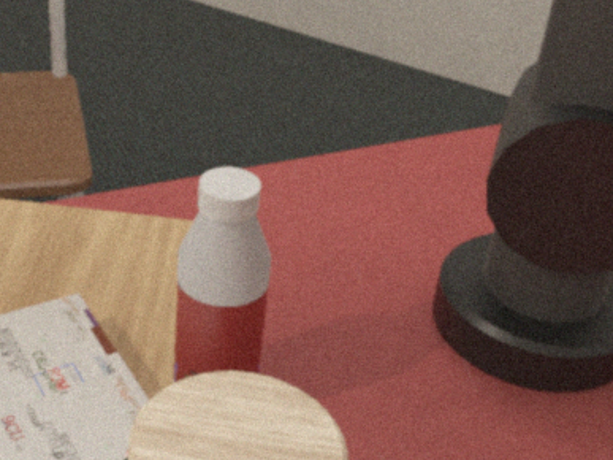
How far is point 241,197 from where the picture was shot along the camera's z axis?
47.6cm

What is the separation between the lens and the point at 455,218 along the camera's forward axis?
747 mm

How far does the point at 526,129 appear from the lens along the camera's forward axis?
0.531 m

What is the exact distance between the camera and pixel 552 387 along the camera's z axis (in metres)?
0.597

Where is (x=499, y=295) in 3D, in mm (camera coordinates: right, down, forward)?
(114, 39, 611)

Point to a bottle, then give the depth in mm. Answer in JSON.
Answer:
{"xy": [222, 279], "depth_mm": 490}

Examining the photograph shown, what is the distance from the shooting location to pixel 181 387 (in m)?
0.351

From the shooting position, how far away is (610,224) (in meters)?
0.541

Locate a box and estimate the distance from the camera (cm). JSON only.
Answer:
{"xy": [43, 438], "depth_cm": 48.3}

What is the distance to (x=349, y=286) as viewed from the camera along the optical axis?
666 millimetres

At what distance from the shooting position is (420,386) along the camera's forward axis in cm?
59.5
